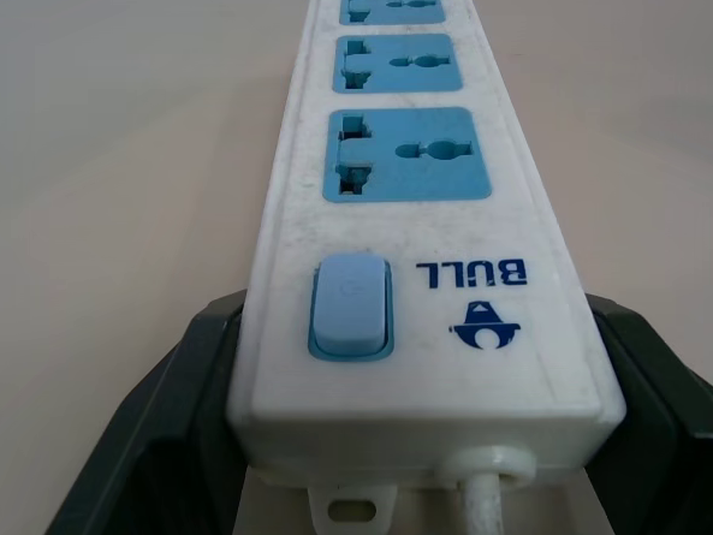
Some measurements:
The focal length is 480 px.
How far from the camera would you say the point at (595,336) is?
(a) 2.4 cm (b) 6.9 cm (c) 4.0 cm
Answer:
(b)
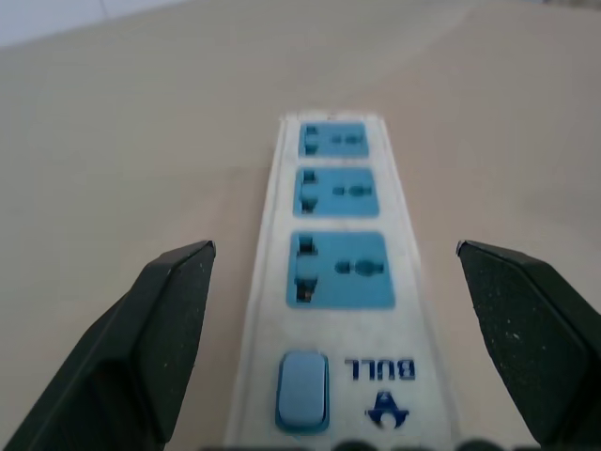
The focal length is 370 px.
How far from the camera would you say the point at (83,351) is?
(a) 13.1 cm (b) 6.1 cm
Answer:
(b)
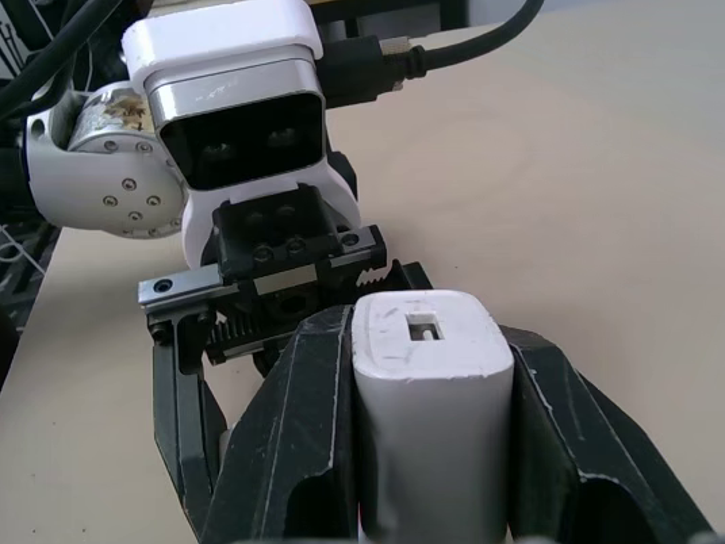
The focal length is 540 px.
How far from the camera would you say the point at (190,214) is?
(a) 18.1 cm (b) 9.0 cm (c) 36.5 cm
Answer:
(a)
